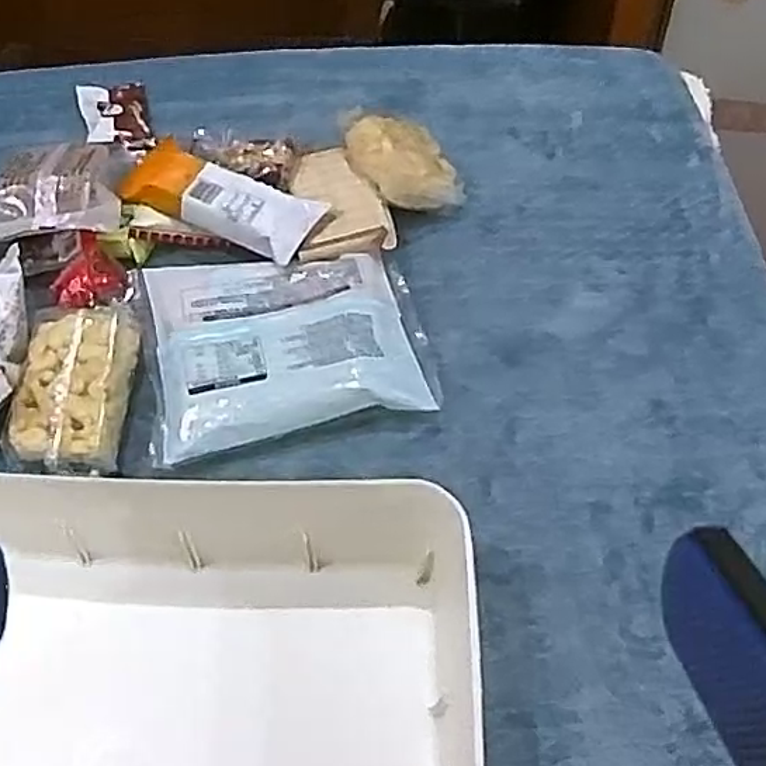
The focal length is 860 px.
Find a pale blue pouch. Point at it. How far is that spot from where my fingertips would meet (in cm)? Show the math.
Where the fingertips would meet: pixel (342, 529), depth ≈ 12.9 cm
Pale blue pouch: pixel (286, 359), depth ≈ 46.6 cm
Forward = object depth - fingertip depth = 46.6 - 12.9 = 33.7 cm
Right of the fingertips ≈ -2.8 cm
Down from the fingertips ≈ 0.0 cm
Distance = √(forward² + right² + down²) = √(33.7² + (-2.8)² + 0.0²) = 33.8 cm
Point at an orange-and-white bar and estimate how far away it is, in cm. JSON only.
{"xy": [229, 204], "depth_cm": 52.1}
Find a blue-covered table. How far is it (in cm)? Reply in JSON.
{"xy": [616, 309], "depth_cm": 51.6}
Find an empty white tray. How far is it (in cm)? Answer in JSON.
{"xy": [461, 731], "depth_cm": 31.5}
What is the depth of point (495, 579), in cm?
41.4
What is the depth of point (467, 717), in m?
0.309
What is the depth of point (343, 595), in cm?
41.0
